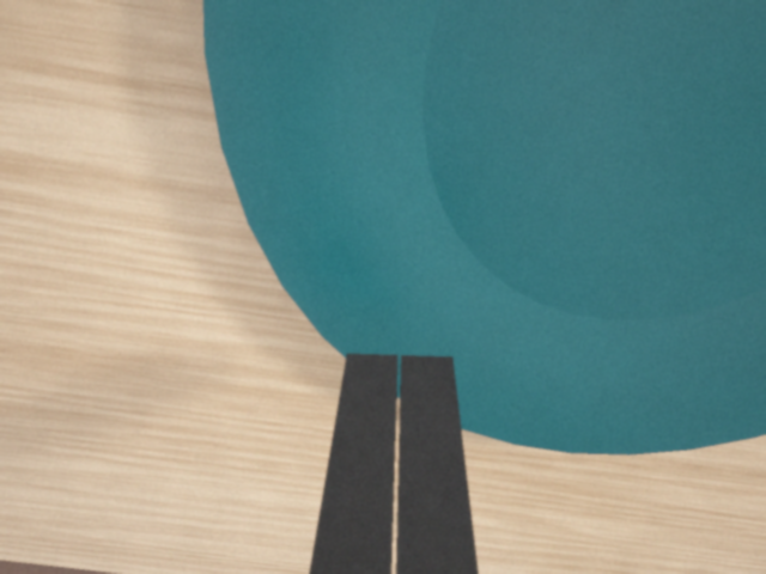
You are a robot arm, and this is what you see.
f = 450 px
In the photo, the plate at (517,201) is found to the right of the gripper.
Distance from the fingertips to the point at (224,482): 152mm.
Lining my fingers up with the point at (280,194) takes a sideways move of 36mm left.
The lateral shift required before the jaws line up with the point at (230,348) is 68mm left.
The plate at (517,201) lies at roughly 144mm from the camera.
